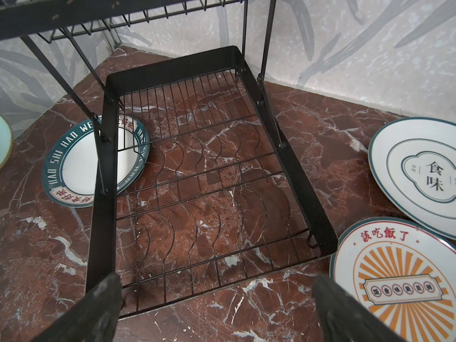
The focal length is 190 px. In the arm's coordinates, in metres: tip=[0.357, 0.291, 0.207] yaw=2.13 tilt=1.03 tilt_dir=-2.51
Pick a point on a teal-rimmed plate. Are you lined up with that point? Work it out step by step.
Teal-rimmed plate: pixel (431, 160)
Going straight down, the gripper lands at: (232, 294)
Error right in the picture ≈ 0.335 m
Error up in the picture ≈ 0.181 m
Picture right, in the arm's axes = (cos(yaw), sin(yaw)) = (cos(2.13), sin(2.13)) = (-0.531, 0.848)
Picture up, in the arm's axes = (-sin(yaw), cos(yaw)) = (-0.848, -0.531)
Move = error right × picture right + error up × picture up = 0.335 × (-0.531, 0.848) + 0.181 × (-0.848, -0.531) = (-0.331, 0.188) m
Goal = tip + move = (0.357, 0.291) + (-0.331, 0.188) = (0.026, 0.479) m
Length of the move = √((-0.331)² + 0.188²) = 0.381 m
Lined up (within 0.02 m)? 0.381 ≥ 0.02, so no
